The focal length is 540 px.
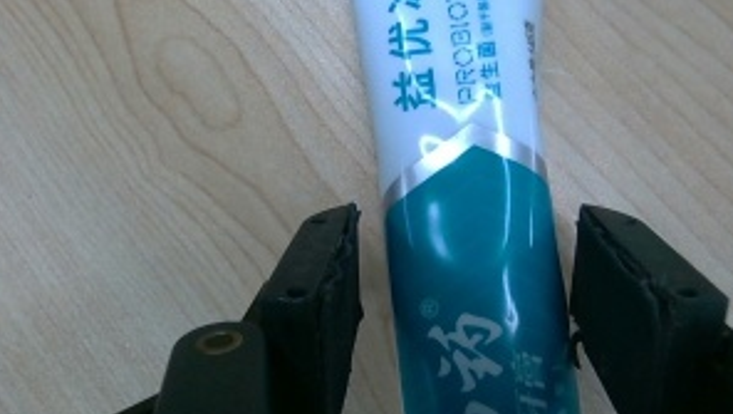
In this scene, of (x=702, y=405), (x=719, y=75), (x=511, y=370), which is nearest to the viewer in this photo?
(x=702, y=405)

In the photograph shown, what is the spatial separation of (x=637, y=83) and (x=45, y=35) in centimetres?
13.2

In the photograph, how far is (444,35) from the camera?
0.10 meters

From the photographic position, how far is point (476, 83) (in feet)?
0.32

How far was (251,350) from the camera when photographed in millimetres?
67

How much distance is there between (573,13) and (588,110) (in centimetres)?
2.2

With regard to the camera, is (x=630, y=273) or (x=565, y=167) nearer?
(x=630, y=273)

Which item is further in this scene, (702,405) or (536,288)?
(536,288)

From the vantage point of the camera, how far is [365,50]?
107 mm

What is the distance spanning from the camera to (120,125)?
0.12 meters

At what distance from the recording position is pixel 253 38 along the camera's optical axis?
123 mm

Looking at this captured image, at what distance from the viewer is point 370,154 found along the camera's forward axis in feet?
0.39

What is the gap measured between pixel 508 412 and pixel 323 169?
0.205ft

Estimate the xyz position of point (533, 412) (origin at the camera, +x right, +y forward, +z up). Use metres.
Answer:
(0.029, 0.089, -0.035)

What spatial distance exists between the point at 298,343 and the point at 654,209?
85mm

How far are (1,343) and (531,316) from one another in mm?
112

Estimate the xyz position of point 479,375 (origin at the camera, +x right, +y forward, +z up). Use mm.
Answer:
(19, 90, -29)

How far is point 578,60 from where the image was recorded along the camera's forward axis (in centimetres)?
11.5

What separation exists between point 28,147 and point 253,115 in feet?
0.17

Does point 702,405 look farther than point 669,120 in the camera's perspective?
No

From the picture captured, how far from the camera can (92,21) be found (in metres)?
0.13

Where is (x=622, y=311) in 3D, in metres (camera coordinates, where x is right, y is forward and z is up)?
(0.036, 0.072, -0.015)

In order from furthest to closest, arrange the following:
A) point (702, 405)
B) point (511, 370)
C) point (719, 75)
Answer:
point (719, 75) → point (511, 370) → point (702, 405)
